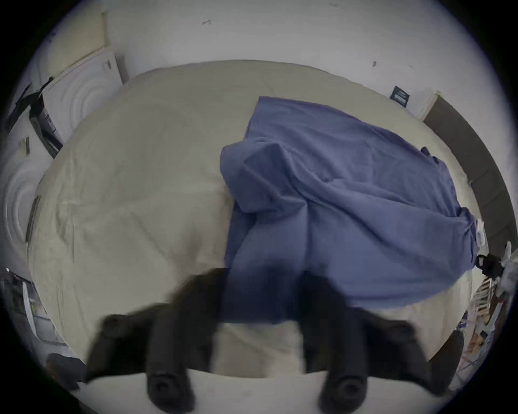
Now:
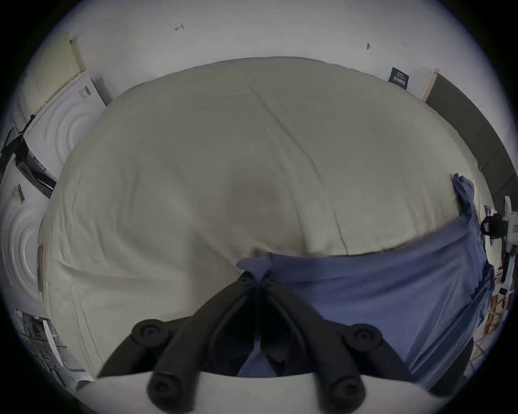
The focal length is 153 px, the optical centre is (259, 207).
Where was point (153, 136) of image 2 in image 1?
[182, 106]
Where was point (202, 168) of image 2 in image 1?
[229, 128]
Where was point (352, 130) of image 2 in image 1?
[346, 124]
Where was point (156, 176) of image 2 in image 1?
[187, 131]
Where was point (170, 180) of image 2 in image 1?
[200, 134]
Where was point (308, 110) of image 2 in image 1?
[313, 106]
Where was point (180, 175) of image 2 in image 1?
[209, 131]
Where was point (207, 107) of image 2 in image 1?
[231, 92]
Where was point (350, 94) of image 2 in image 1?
[349, 101]
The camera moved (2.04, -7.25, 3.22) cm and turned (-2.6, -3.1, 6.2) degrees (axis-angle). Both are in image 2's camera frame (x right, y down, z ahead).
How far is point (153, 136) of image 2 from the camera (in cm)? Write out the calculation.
Match in image 1: (182, 106)
Lens distortion: too large to triangulate
Estimated depth ≈ 20.5 cm
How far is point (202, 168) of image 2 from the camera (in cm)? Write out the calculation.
Match in image 1: (229, 128)
Lens distortion: too large to triangulate
Estimated depth ≈ 16.3 cm
